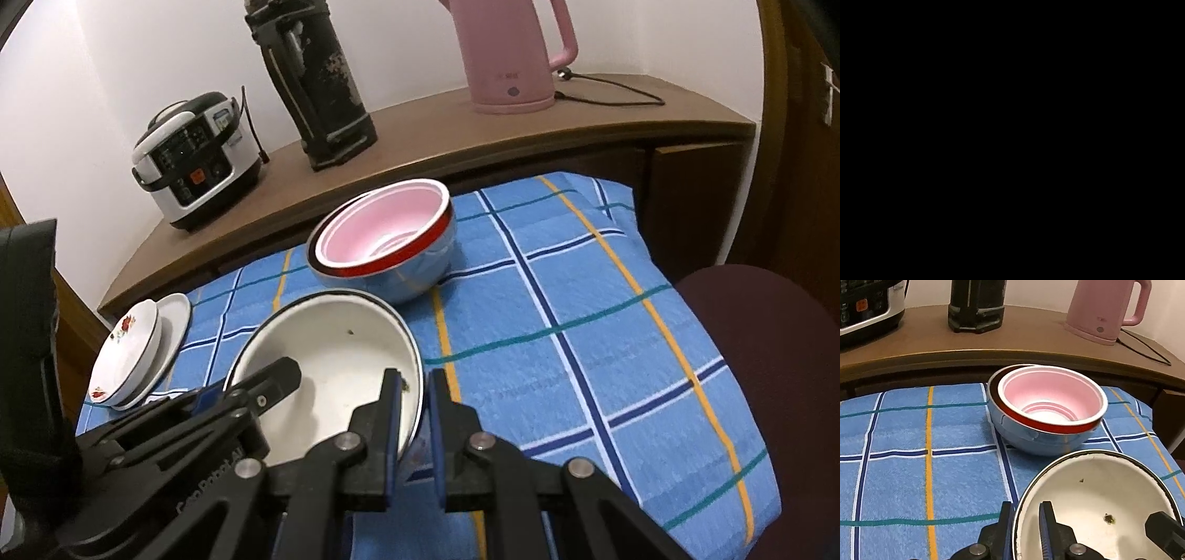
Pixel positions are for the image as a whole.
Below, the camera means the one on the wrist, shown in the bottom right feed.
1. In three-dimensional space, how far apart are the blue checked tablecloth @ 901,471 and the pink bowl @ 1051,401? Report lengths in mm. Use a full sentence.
The distance of the blue checked tablecloth @ 901,471 from the pink bowl @ 1051,401 is about 197 millimeters.
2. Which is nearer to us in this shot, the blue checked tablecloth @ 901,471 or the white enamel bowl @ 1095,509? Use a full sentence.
Of the two, the blue checked tablecloth @ 901,471 and the white enamel bowl @ 1095,509, the one nearest the camera is the white enamel bowl.
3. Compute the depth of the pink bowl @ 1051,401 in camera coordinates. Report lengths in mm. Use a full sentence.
From the viewpoint of this photo, the pink bowl @ 1051,401 is 272 millimeters away.
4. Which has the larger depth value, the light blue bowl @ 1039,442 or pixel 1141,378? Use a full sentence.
Of the light blue bowl @ 1039,442 and pixel 1141,378, the more remote from the camera is pixel 1141,378.
